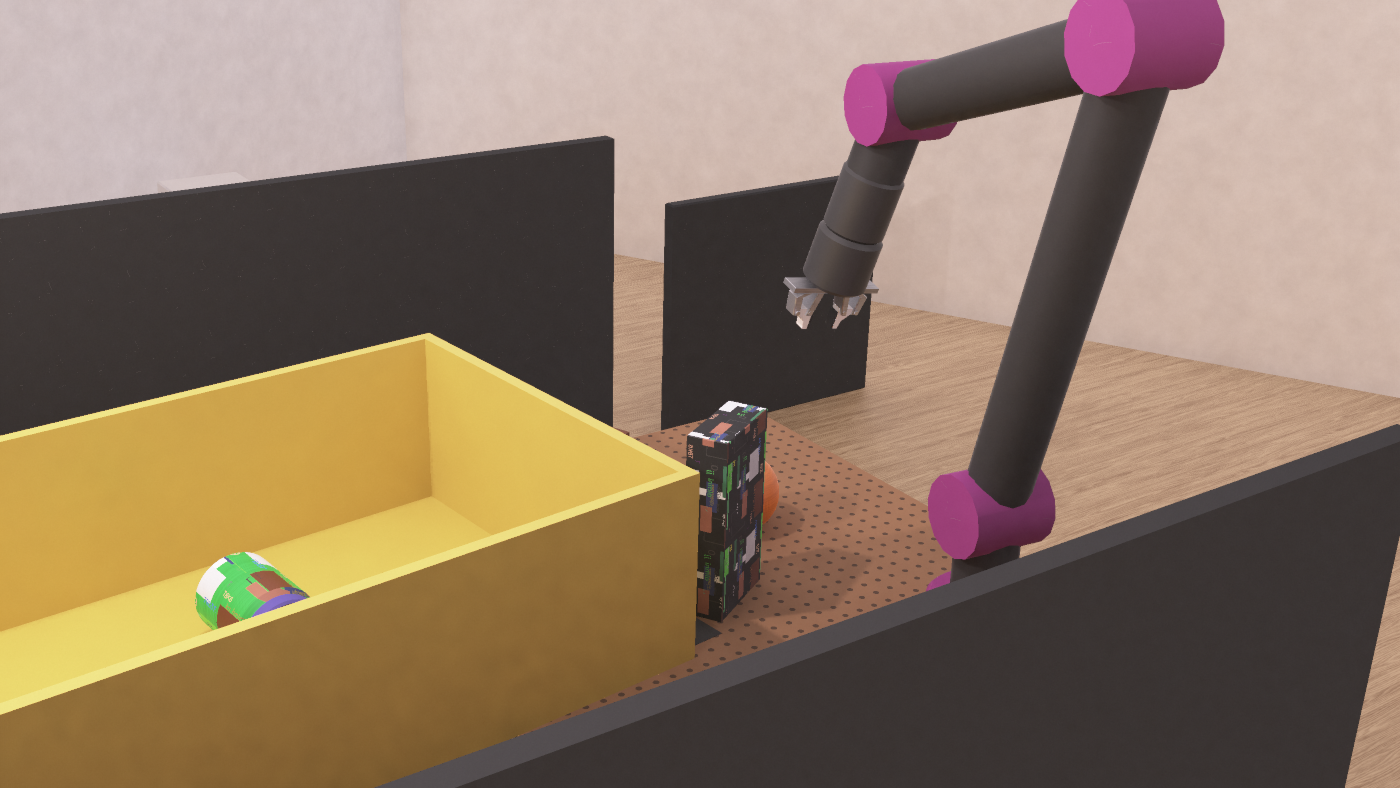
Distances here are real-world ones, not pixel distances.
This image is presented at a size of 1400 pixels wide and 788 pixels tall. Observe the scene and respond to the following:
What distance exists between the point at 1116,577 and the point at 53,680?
826 mm

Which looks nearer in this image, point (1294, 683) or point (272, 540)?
point (1294, 683)

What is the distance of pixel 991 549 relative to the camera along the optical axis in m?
1.30

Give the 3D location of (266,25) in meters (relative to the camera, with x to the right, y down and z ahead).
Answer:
(-1.293, -1.099, 4.710)

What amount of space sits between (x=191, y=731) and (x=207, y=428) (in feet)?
1.42

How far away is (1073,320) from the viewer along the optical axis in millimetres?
1183

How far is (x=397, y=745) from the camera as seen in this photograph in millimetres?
1126

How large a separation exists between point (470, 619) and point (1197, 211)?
3539 millimetres

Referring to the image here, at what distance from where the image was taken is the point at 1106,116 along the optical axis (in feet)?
3.58

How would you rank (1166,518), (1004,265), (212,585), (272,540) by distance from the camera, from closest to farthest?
(1166,518) → (212,585) → (272,540) → (1004,265)

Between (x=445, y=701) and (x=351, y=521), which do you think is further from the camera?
(x=351, y=521)

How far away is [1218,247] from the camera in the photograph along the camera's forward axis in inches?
168.30

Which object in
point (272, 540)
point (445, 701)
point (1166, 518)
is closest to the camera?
point (1166, 518)

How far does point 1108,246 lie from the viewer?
3.776ft

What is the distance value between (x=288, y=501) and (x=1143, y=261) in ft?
11.04

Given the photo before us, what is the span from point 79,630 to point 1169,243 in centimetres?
356.4

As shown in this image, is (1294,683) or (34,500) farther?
(34,500)

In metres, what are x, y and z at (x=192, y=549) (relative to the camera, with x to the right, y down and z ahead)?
(-0.454, 0.139, 1.413)

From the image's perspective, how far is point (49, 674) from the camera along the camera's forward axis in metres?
1.26

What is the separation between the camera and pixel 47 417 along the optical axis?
1.67m

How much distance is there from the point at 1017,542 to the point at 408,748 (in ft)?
1.71

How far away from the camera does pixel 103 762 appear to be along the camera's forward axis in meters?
0.97

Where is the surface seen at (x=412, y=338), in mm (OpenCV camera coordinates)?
(-275, -53, 1509)
